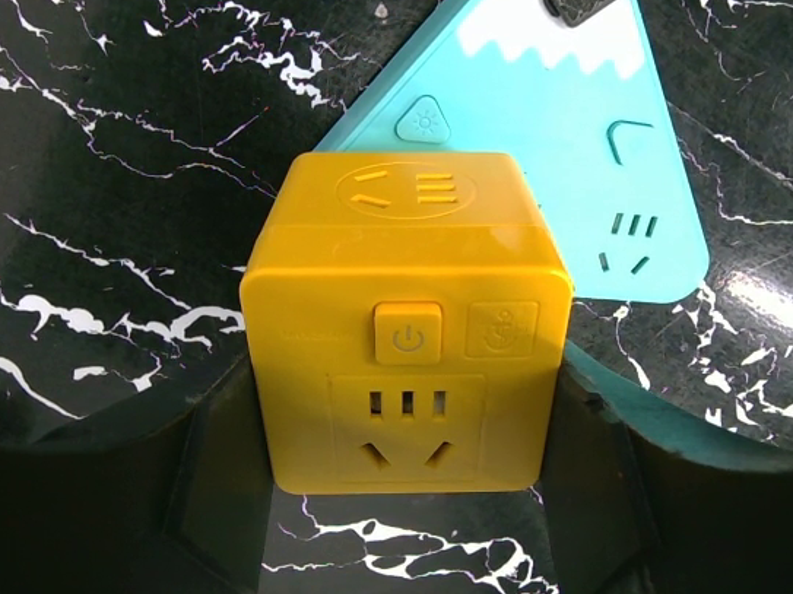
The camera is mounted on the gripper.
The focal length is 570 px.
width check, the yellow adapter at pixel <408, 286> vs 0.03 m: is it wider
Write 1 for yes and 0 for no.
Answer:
1
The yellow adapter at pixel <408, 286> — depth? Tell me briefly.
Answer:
The yellow adapter at pixel <408, 286> sits about 0.097 m away.
